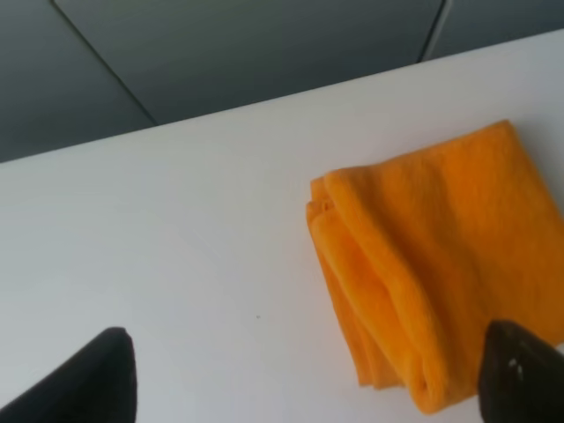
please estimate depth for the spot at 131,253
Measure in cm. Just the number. 43.1
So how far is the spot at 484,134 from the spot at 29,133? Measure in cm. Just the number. 56.4
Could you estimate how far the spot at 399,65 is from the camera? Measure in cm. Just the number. 75.6
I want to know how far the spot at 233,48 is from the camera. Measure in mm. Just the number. 613
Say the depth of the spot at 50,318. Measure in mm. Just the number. 423
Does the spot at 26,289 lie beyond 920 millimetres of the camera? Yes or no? No.
